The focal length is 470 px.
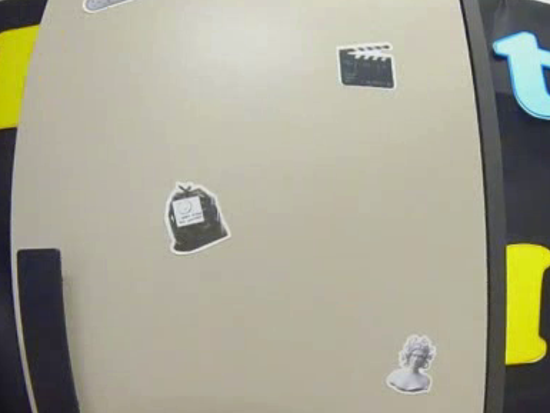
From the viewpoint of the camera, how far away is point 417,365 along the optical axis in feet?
0.976

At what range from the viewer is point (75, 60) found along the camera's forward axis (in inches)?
12.32

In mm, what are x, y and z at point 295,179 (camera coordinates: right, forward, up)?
(13, 310, 21)

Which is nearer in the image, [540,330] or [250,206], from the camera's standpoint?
[250,206]

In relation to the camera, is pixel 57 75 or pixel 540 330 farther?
pixel 540 330

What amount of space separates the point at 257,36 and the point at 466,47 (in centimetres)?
16.7

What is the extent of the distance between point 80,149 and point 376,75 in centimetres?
22.2

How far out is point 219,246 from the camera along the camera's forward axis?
11.89 inches

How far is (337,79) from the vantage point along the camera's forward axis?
321 millimetres

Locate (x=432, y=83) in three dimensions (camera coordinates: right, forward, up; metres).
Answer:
(0.117, 0.325, 0.110)

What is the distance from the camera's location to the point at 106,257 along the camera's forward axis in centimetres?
29.7

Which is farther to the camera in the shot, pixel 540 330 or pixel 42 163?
pixel 540 330

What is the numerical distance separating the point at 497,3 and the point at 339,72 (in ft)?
2.928

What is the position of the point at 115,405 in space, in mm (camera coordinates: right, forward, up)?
(-119, 283, -154)

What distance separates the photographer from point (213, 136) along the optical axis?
0.311m

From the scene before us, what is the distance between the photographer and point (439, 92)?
0.325 metres

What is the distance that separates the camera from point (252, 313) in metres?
0.298

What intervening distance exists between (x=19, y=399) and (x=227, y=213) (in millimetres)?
724

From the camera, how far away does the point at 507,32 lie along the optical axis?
0.900m

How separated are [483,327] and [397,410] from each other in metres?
0.096

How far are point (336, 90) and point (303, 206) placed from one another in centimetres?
9.9
